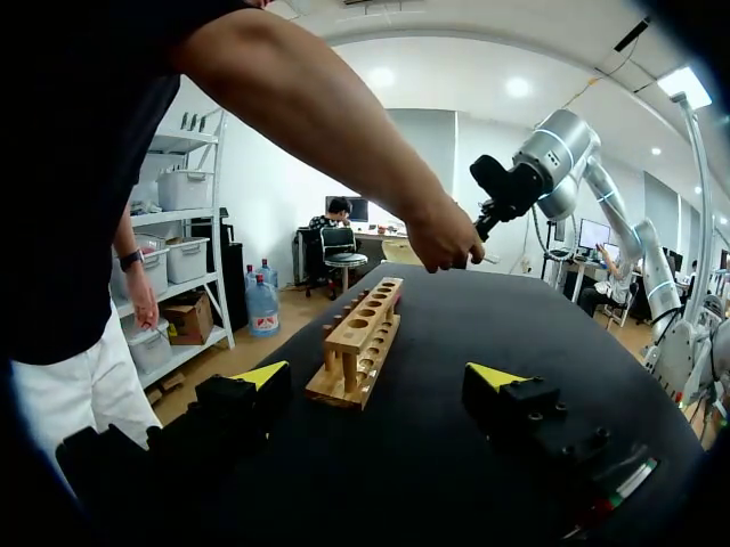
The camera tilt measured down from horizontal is 14 deg.
